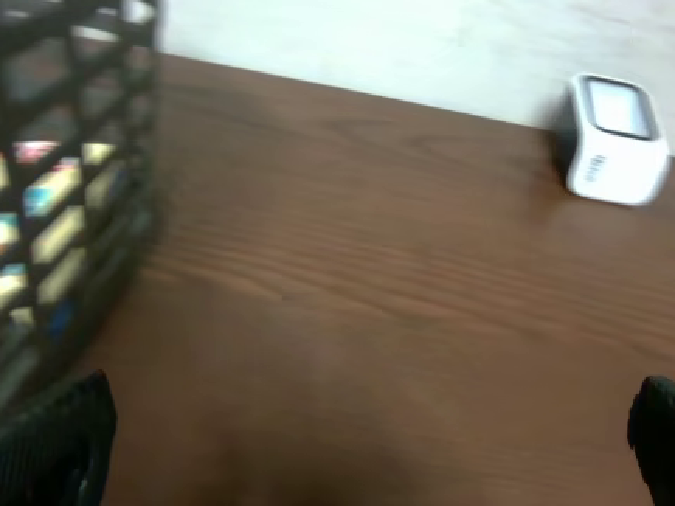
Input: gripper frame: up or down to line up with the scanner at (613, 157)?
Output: down
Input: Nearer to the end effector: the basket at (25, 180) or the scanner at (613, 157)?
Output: the basket
